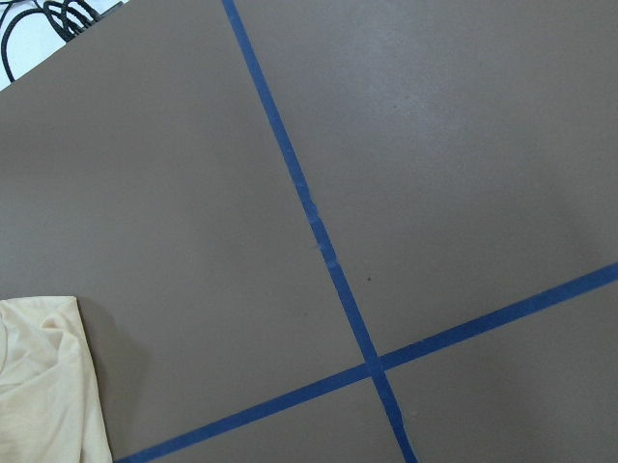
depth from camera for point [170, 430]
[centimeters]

It's roughly 35.4 cm from the lens.

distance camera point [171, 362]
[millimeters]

Maybe 363 mm.

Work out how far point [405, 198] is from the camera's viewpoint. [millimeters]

That's 323 mm.

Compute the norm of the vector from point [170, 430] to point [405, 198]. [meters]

They're about 0.258 m apart.

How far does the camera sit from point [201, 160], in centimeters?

It's 38.4 cm away.

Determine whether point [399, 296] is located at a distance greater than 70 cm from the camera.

no

